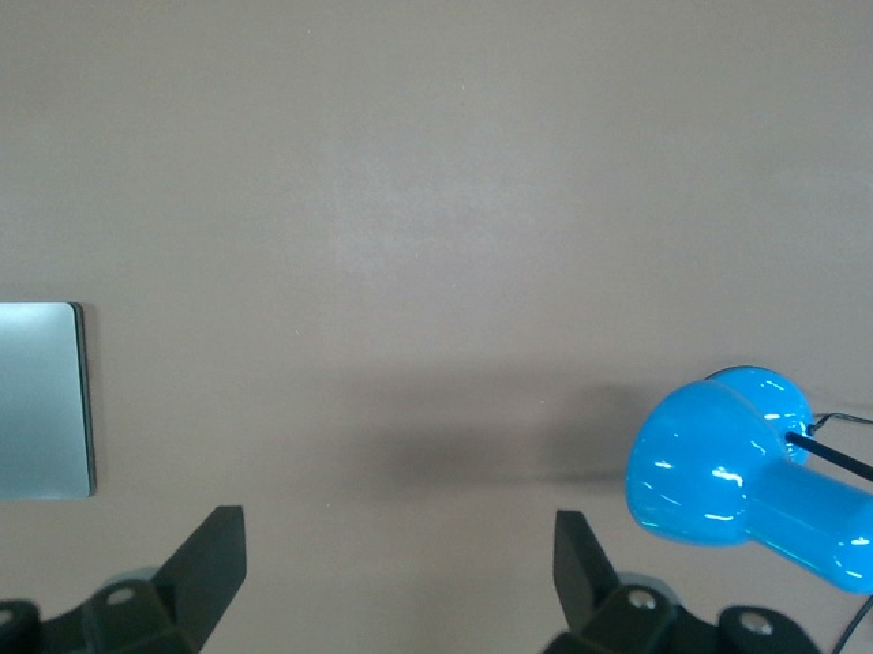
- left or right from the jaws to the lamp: right
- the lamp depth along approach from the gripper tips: 136mm
